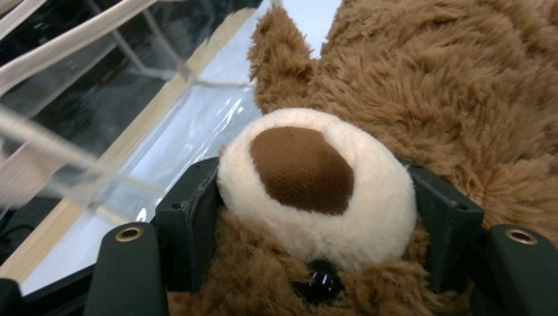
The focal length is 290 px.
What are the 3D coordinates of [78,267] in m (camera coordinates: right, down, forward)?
(-0.226, 0.124, 0.319)

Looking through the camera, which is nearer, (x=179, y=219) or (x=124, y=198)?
(x=179, y=219)

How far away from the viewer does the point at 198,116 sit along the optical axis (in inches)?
16.41

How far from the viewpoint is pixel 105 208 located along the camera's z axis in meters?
0.36

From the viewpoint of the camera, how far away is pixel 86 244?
0.34m

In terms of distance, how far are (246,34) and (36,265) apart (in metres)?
0.45

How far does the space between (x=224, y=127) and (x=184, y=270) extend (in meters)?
0.33

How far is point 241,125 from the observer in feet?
1.24

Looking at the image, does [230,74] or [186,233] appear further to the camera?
[230,74]

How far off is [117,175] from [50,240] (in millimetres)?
109

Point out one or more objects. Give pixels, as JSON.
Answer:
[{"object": "cream muzzle", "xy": [316, 183]}, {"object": "bag", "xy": [86, 124]}]

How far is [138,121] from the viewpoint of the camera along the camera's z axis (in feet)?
1.47

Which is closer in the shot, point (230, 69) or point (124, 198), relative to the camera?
point (124, 198)

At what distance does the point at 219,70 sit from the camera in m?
0.47

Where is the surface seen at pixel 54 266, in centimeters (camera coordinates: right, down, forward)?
(-26.2, 12.6, 33.0)

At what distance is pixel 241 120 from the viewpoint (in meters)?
0.38

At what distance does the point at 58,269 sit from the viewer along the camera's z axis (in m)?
0.33

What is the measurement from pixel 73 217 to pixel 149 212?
0.12m
